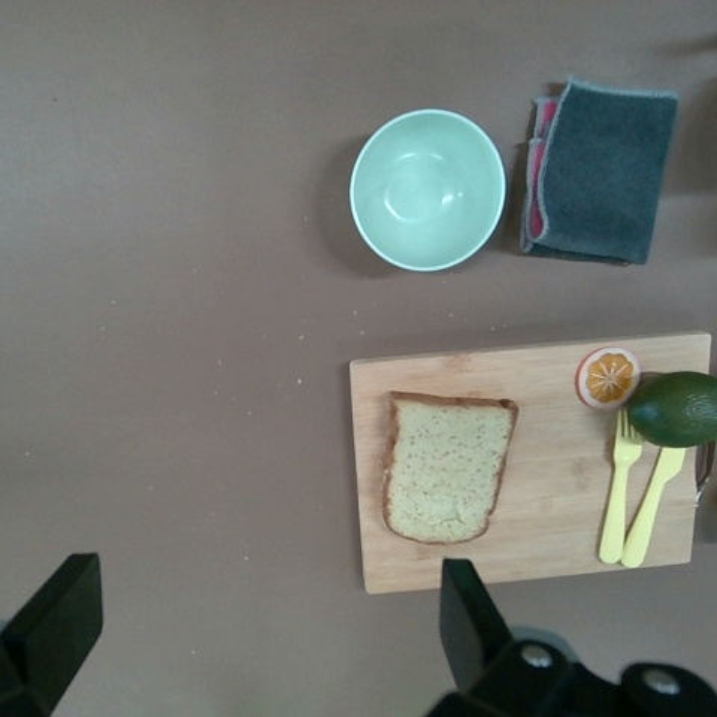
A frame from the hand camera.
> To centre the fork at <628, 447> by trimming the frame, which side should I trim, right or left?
Left
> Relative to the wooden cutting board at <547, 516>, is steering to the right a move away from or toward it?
Toward
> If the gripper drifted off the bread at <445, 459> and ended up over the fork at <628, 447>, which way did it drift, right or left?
Right
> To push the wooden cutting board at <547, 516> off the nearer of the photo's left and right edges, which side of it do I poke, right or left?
Left
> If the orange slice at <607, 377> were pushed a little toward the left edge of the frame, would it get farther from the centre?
No
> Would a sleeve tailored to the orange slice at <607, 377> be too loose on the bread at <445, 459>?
No
